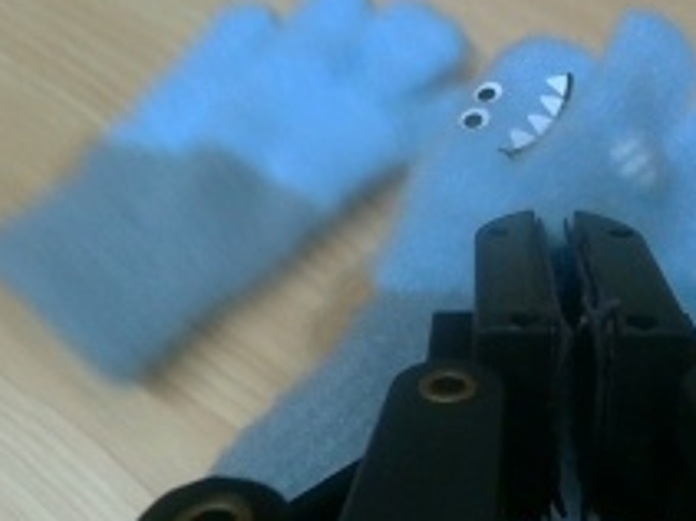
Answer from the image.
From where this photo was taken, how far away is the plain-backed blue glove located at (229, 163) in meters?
0.187
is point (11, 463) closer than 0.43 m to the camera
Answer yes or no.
Yes.
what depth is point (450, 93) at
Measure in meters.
0.195
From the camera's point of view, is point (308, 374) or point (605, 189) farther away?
point (308, 374)
